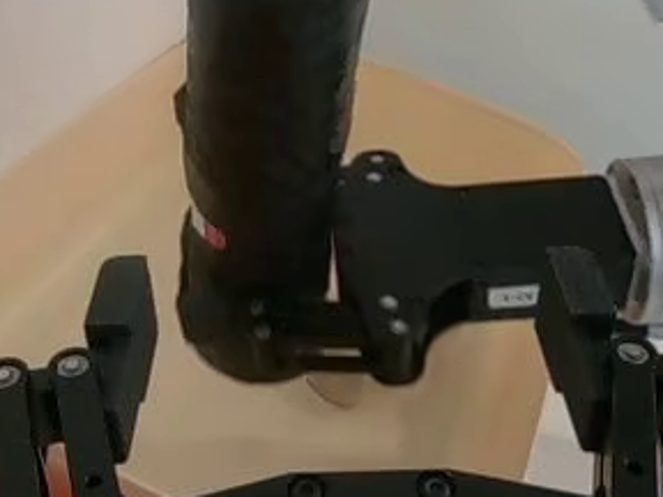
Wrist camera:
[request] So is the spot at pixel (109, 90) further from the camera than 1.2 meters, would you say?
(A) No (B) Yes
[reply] A
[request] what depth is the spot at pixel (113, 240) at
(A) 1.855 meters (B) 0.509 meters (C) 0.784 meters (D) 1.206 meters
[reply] B
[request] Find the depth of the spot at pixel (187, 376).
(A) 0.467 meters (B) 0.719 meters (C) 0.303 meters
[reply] A
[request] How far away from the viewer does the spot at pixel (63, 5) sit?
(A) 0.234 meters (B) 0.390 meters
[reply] B
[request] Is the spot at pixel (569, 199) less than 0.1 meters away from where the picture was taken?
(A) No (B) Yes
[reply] A
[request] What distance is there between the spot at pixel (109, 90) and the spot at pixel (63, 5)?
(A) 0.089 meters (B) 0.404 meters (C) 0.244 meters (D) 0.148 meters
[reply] A
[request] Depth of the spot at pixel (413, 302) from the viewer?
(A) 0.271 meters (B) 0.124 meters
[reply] A
